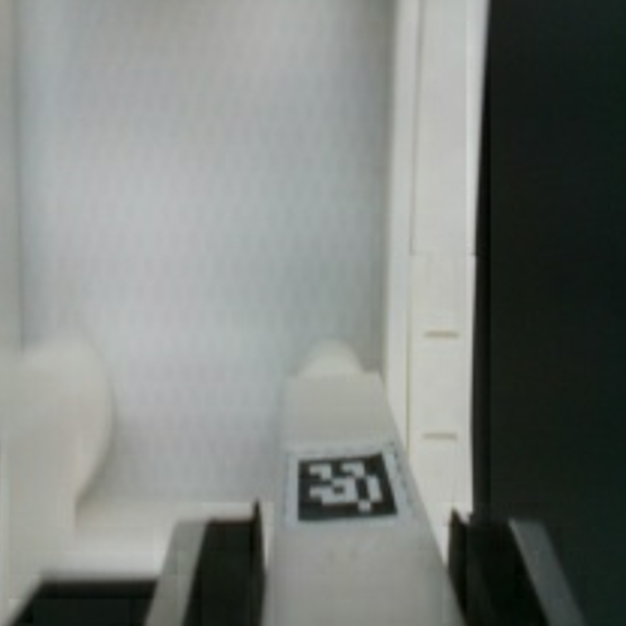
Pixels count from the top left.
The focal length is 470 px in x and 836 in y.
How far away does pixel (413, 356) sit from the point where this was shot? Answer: 0.161 metres
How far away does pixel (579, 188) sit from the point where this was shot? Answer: 0.181 metres
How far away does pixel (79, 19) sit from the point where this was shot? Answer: 0.181 metres
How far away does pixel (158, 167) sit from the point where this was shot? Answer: 0.184 metres
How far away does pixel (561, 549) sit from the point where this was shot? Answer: 0.193 metres
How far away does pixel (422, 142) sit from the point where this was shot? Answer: 0.155 metres
